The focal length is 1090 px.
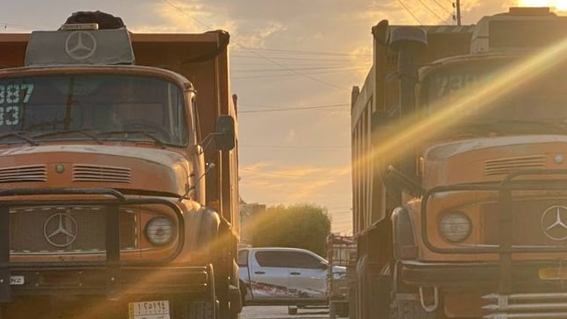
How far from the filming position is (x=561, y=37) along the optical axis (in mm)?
9119

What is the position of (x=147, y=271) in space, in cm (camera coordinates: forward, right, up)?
(828, -102, -84)

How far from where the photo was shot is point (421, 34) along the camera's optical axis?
8654 millimetres

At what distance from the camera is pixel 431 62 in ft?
31.2

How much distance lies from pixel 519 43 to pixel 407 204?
186 cm

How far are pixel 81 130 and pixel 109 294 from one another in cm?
163

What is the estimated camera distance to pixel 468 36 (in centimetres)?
1014

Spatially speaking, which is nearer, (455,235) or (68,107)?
(455,235)

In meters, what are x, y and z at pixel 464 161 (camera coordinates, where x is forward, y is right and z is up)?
(7.99, 1.33, -0.02)

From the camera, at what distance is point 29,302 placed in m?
8.71

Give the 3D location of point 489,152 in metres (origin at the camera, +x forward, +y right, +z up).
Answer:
(7.94, 1.51, 0.06)

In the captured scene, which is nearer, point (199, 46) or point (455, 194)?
point (455, 194)

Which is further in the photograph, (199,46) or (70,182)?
(199,46)

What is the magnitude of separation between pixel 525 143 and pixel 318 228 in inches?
2756

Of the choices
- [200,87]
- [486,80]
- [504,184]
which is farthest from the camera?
[200,87]

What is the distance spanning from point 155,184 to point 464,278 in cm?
256

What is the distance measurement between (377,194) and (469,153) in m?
2.87

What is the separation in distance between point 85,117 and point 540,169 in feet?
12.5

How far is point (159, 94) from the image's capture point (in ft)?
30.8

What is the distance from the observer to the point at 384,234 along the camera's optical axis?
1043 centimetres

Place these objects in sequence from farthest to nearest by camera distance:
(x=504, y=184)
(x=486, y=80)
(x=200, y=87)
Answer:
(x=200, y=87) > (x=486, y=80) > (x=504, y=184)

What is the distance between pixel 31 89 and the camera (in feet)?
30.6

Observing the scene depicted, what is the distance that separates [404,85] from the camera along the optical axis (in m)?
8.73
